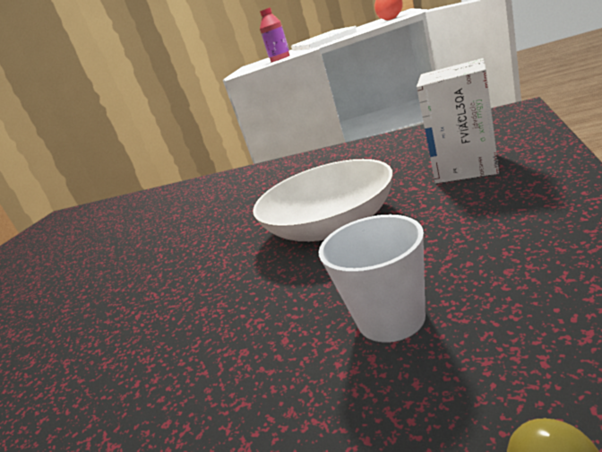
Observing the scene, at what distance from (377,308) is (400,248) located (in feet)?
0.209

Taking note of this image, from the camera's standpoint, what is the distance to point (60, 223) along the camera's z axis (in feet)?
3.230

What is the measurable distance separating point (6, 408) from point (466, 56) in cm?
105.5

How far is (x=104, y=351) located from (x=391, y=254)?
0.313 m

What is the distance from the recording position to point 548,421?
0.210 meters

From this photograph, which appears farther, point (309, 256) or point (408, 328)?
point (309, 256)

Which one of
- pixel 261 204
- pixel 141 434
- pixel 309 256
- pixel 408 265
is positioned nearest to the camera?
pixel 408 265

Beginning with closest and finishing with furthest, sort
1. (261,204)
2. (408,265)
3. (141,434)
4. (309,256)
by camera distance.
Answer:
(408,265) → (141,434) → (309,256) → (261,204)

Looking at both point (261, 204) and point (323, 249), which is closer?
point (323, 249)

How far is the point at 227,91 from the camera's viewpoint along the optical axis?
3.935ft

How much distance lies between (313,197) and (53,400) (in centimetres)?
38.2

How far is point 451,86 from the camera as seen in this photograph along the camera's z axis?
0.502 metres

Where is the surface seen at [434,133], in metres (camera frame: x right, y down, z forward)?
(0.161, -0.112, 0.534)

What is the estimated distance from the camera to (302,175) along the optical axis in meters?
0.613

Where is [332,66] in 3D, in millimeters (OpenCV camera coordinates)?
(103, -514, 1418)

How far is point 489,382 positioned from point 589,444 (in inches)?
3.28

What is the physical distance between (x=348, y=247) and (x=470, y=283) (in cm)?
10.7

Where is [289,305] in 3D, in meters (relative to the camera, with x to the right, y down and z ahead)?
(-0.011, 0.077, 0.424)

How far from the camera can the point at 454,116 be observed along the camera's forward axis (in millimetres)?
517

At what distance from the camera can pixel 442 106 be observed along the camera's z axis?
0.516 meters

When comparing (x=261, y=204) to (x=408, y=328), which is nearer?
(x=408, y=328)

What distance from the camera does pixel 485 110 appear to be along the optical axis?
0.505m

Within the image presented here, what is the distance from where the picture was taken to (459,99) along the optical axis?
50.7cm
